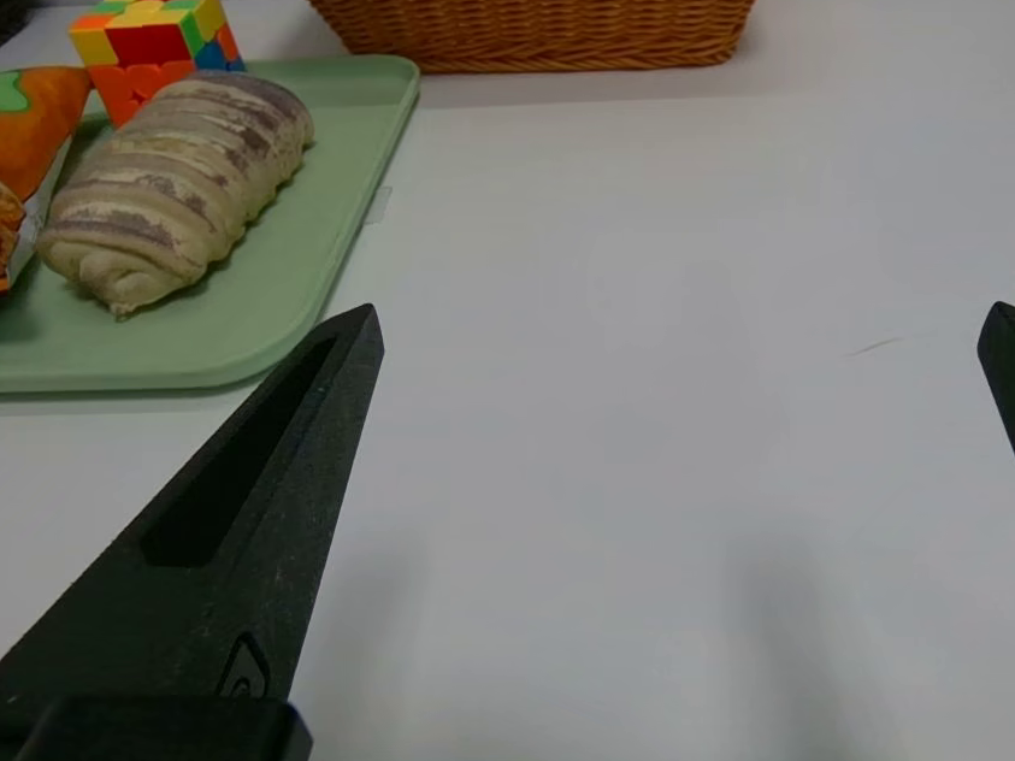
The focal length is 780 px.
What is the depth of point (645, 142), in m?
0.384
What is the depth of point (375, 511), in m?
0.226
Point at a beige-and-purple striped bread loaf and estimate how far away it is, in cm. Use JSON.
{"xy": [163, 196], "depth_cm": 28.9}
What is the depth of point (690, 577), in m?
0.206
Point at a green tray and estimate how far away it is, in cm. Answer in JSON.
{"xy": [45, 343], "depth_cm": 28.5}
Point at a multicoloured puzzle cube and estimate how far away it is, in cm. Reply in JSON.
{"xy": [152, 34], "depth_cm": 37.6}
